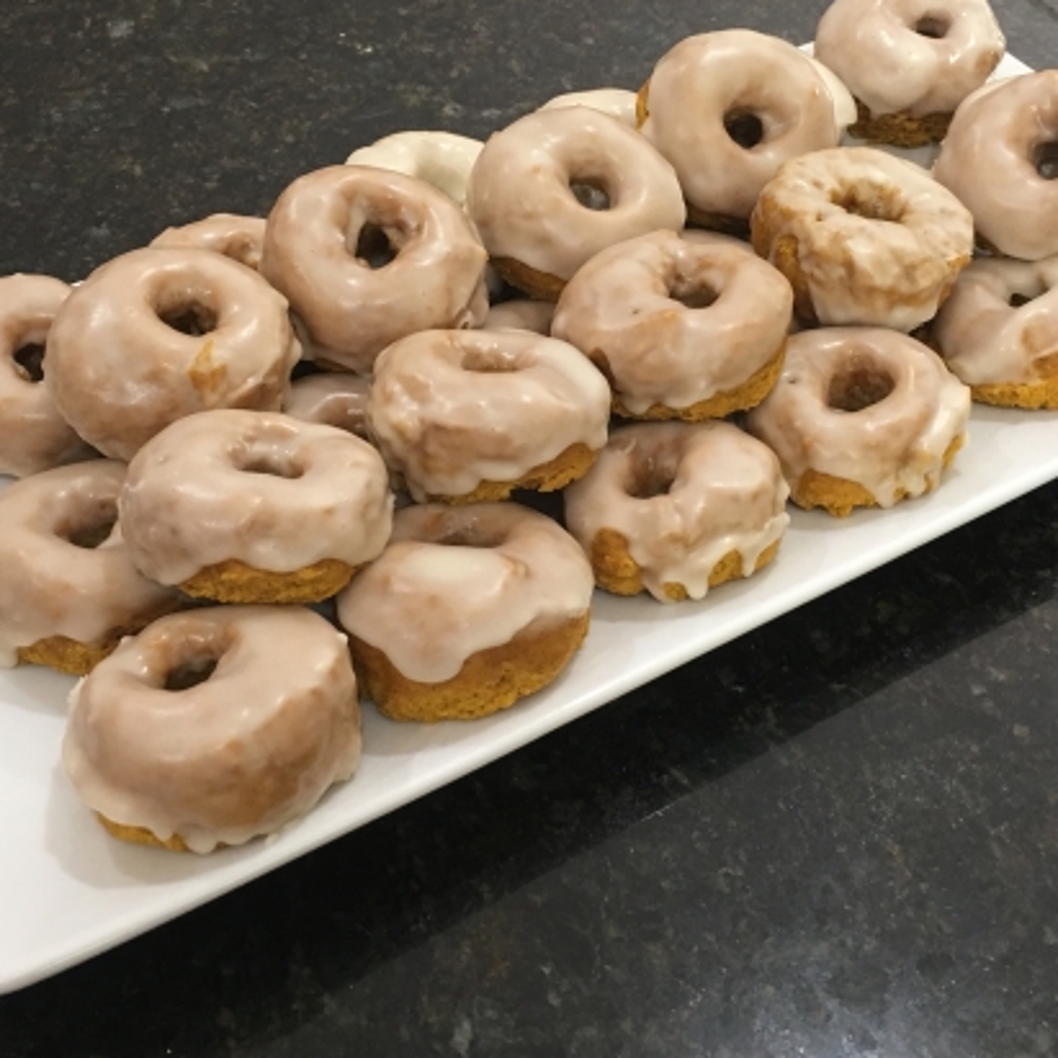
Camera-wise, point (1028, 366) or the mini donut at (214, 727), which is closer?
a) the mini donut at (214, 727) b) point (1028, 366)
a
Depth reading at point (65, 526)?
a) 49cm b) 27cm c) 15cm
a
Guess how far point (1000, 158) is from the lens.
a) 92cm b) 157cm c) 54cm d) 269cm
c
